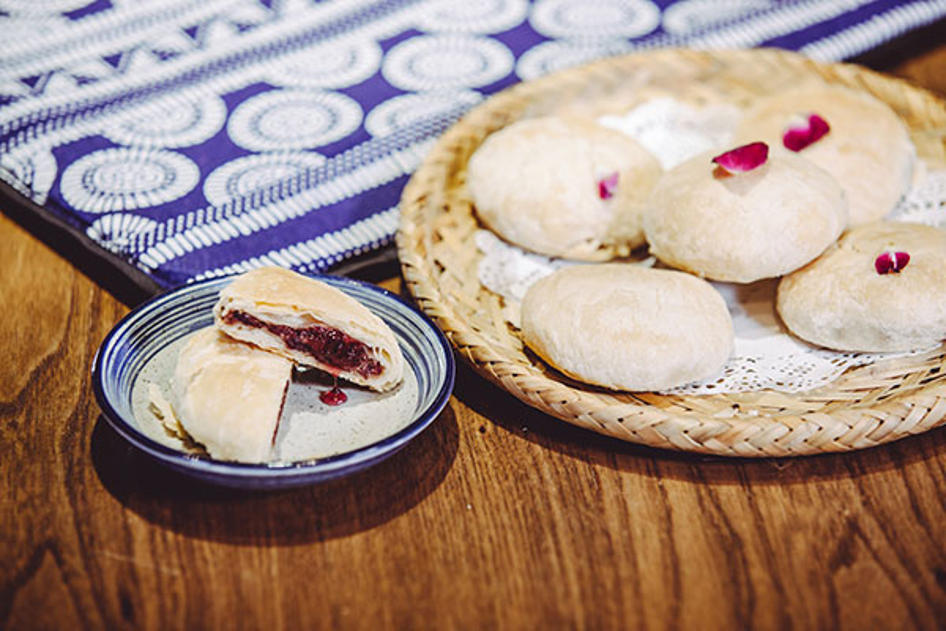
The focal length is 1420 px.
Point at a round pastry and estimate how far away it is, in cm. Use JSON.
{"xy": [628, 325], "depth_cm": 50.8}
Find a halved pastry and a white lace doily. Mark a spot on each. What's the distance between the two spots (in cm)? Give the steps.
Halved pastry: at (311, 325), depth ≈ 50.0 cm
White lace doily: at (743, 302), depth ≈ 57.2 cm
Difference in the image plane ≈ 16.6 cm
Depth difference = 57.2 - 50.0 = 7.2 cm
Total distance = √(difference in the image plane² + depth difference²) = √(16.6² + 7.2²) = 18.1 cm
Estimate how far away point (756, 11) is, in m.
0.758
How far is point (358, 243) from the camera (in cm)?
60.3
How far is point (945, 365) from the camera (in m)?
0.521
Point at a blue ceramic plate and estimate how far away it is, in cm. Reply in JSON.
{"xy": [196, 314], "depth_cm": 53.0}
